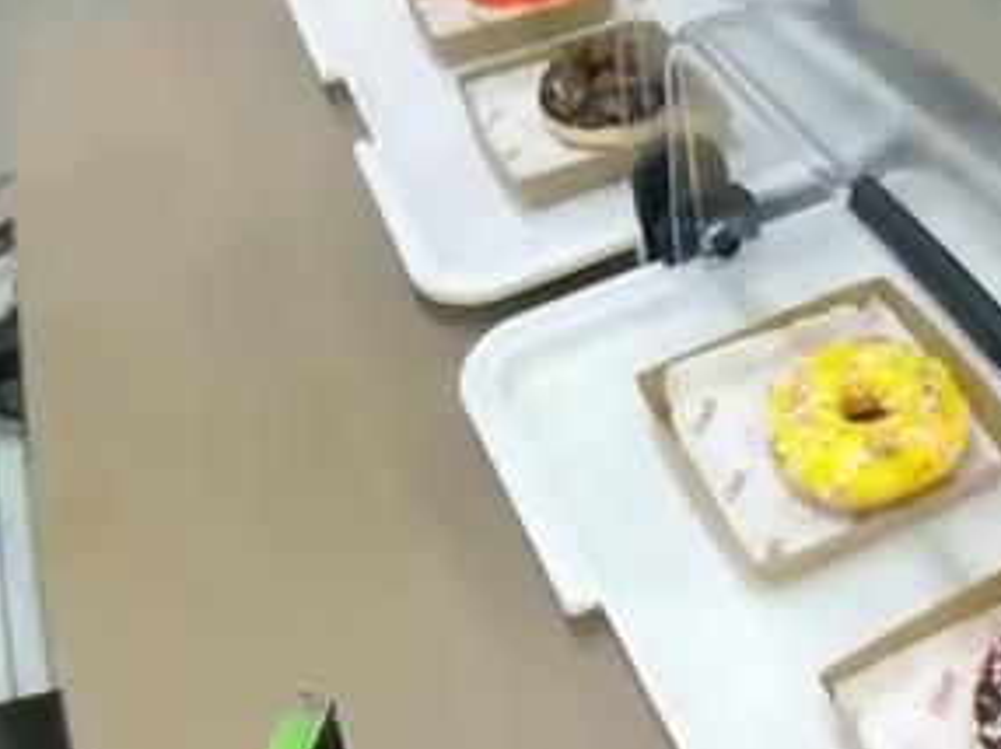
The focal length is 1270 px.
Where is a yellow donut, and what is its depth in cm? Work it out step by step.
Pixel: (869, 418)
Edge pixels: (774, 455), (960, 393)
Size in pixels = √((960 - 774)² + (455 - 393)²) = 196 px
True size ≈ 9.2 cm
Depth = focal length · true size / size in pixels = 1270 · 9.2 / 196 = 59.6 cm
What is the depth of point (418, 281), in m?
0.69
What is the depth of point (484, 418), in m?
0.62
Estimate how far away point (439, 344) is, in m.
0.69
